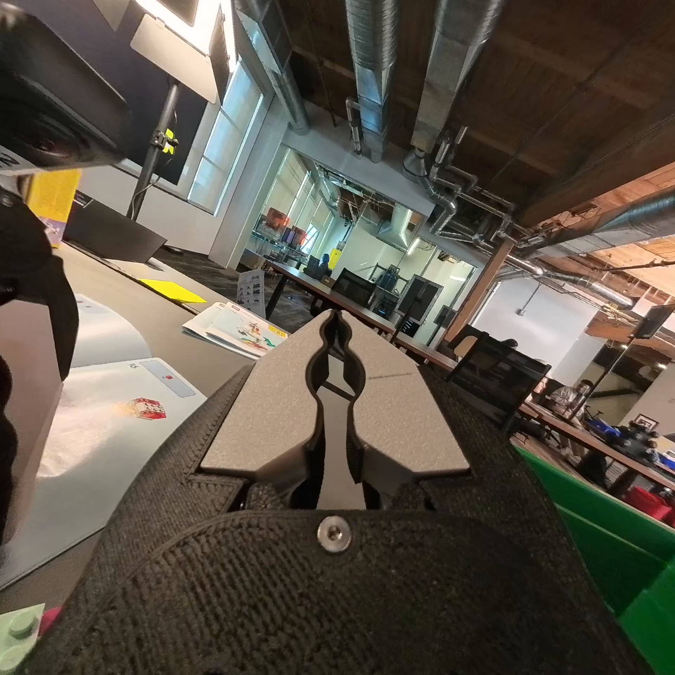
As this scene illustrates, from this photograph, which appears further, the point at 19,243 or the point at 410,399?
the point at 19,243

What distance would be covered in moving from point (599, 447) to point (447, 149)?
11.451ft

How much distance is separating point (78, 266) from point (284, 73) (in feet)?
14.751

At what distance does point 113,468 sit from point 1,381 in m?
0.068

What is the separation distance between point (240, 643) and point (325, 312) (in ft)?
0.340

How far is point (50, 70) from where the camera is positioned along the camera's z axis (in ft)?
0.297

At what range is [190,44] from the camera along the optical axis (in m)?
0.614

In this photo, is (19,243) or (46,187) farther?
(46,187)

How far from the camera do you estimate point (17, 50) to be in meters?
0.084

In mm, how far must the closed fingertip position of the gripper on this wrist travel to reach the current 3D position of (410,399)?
80

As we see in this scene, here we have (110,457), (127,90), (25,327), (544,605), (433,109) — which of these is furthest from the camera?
(433,109)

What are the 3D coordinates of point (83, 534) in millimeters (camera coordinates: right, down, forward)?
(-112, 87, 124)

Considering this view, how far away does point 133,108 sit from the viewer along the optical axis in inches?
62.01

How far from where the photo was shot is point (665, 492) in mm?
4171

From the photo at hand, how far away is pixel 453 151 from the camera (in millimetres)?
3643

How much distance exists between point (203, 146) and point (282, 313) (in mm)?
2659

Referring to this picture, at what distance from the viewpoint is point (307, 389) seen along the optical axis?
0.087 metres

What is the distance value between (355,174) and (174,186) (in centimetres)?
278.8

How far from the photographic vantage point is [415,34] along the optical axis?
9.077 ft

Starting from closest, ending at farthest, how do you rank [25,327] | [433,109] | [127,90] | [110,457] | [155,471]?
[155,471] → [25,327] → [110,457] → [127,90] → [433,109]

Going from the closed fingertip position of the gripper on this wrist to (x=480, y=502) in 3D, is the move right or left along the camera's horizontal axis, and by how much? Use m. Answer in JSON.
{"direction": "right", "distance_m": 0.030}

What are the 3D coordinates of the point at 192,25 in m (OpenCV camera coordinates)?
(-0.216, -0.464, 0.422)

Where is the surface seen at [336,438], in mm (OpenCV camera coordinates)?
(-1, 108, 302)

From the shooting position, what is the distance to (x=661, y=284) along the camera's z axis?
4.394 meters

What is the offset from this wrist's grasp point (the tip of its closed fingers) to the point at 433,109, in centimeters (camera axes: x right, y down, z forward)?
(100.2, -237.3, 280.7)

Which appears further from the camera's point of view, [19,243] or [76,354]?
[76,354]

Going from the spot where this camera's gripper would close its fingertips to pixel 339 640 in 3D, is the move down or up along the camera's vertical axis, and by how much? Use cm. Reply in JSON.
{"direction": "down", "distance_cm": 5.6}
